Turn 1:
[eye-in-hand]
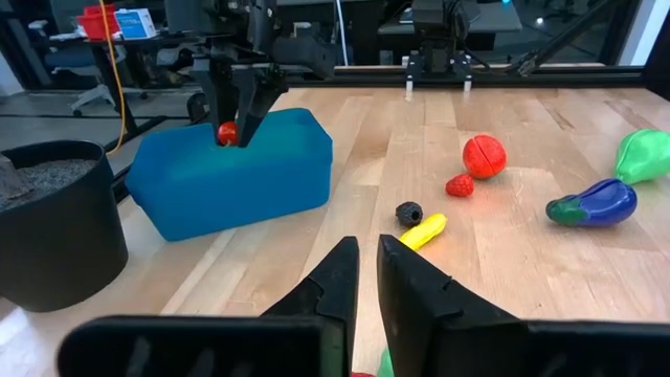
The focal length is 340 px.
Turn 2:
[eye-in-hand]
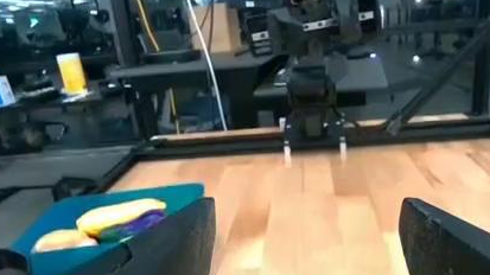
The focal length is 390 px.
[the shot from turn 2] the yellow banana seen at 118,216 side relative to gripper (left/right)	Left.
